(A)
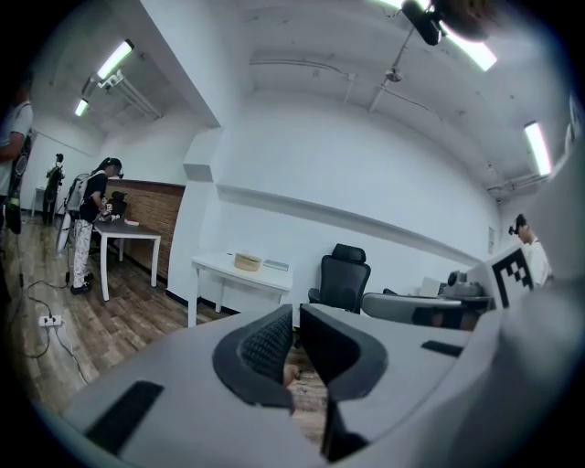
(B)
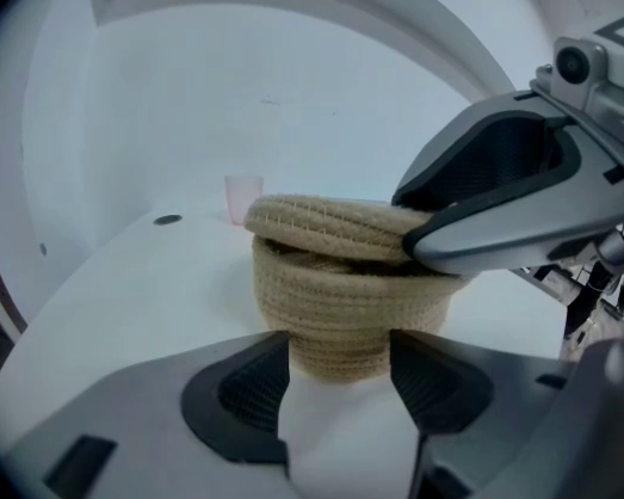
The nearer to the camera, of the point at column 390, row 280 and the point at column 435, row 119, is the point at column 390, row 280.
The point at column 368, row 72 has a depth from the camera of 37 centimetres.
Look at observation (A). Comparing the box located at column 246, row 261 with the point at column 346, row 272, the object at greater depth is the point at column 346, row 272.
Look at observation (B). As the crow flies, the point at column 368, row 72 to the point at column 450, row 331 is 65 centimetres.
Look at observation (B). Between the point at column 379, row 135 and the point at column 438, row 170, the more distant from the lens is the point at column 379, row 135.
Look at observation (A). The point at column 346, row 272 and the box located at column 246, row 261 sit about 94 centimetres from each other.
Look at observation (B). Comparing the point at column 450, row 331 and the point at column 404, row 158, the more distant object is the point at column 404, row 158.
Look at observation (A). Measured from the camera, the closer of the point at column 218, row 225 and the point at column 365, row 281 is the point at column 365, row 281.
